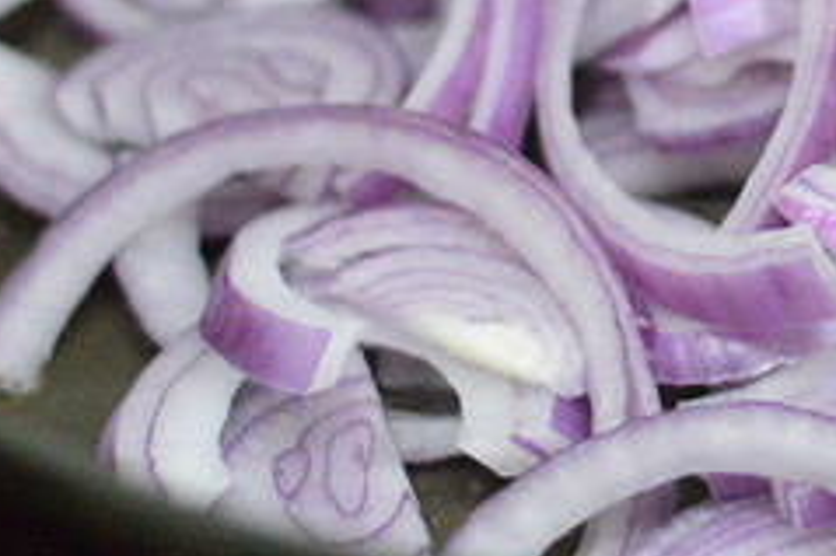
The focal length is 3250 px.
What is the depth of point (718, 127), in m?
0.331
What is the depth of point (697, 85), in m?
0.334
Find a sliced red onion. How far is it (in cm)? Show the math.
Pixel: (334, 148)
Edge pixels: (40, 239), (585, 232)
Apparent size = sqrt((585 - 40)**2 + (239 - 232)**2) = 545 px
Real size ~ 5.3 cm
Depth = focal length * real size / apparent size = 3250 * 5.3 / 545 = 31.6 cm
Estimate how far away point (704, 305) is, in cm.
30.8
